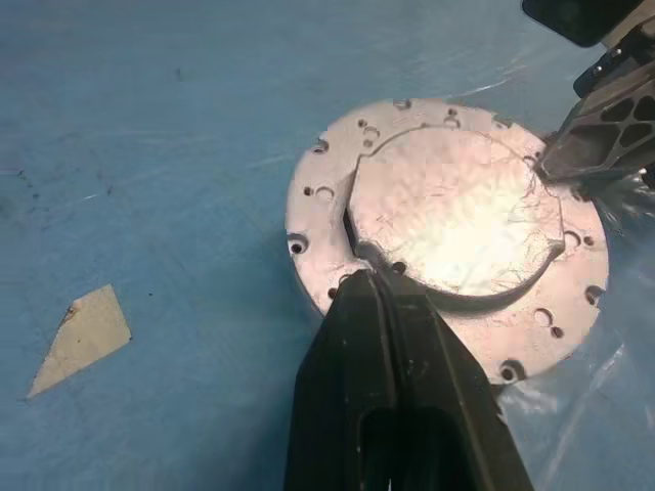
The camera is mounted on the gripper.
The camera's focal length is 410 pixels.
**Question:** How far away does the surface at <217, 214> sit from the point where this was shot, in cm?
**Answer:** Approximately 16 cm

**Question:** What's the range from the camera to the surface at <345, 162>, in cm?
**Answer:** Approximately 13 cm

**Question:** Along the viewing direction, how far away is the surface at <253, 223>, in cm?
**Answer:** Approximately 16 cm

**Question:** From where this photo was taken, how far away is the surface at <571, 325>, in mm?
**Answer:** Approximately 104 mm

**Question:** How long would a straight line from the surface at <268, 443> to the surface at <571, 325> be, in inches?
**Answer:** Approximately 3 in

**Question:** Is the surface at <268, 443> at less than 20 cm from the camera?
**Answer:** Yes

